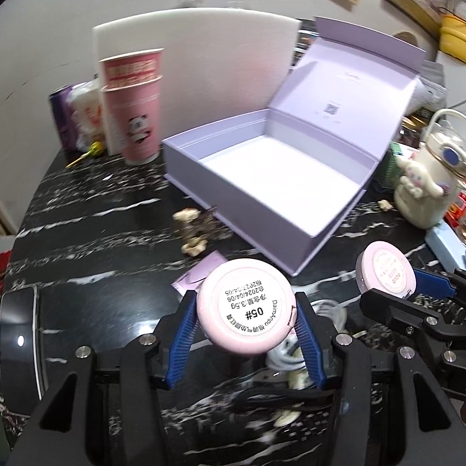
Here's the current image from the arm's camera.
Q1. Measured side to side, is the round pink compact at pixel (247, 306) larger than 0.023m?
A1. Yes

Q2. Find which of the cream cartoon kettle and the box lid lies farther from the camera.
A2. The box lid

